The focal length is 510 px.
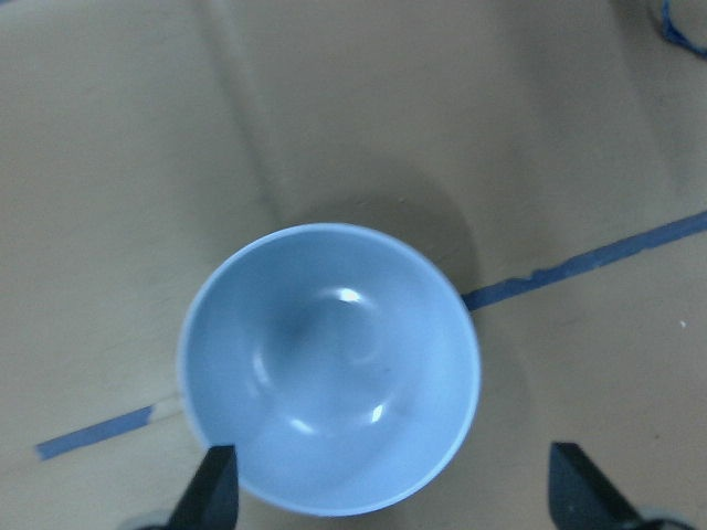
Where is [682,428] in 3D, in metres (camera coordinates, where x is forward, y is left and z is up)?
(0.286, -0.182, -0.093)

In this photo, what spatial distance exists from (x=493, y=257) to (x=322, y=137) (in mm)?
113

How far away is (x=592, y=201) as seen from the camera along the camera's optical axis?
275 millimetres

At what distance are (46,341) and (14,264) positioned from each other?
0.152ft

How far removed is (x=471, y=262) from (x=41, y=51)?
257mm

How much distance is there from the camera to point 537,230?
27.7 centimetres

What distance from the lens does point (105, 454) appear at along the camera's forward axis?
292 mm

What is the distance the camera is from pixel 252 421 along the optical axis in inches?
10.18

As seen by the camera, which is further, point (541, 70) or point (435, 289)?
point (541, 70)

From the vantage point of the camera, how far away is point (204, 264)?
0.28 m

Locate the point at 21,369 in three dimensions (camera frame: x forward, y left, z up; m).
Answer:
(0.288, 0.191, -0.060)

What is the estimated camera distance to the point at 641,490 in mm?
290

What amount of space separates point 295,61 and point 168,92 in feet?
0.23

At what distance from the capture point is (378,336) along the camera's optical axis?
0.27 m

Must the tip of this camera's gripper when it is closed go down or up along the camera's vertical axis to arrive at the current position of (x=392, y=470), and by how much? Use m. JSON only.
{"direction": "down", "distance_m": 0.043}

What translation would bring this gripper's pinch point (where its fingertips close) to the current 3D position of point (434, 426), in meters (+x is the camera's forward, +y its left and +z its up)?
(0.089, -0.025, -0.021)

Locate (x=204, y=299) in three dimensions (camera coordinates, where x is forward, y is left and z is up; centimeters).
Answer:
(22.8, 6.9, -1.6)

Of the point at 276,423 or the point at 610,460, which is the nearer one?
the point at 276,423

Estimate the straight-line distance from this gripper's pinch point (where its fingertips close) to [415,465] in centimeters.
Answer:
9.6

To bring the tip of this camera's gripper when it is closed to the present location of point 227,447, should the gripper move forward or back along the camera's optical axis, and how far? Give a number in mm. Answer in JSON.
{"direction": "back", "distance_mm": 20}

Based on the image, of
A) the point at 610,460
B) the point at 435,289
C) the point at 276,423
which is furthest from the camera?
the point at 610,460

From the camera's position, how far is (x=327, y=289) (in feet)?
0.89

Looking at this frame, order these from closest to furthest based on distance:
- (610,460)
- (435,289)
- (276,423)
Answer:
(435,289) → (276,423) → (610,460)

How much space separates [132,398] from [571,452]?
0.791ft

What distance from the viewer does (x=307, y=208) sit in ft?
0.91

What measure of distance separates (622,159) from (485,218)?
0.08 m

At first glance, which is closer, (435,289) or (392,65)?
(435,289)
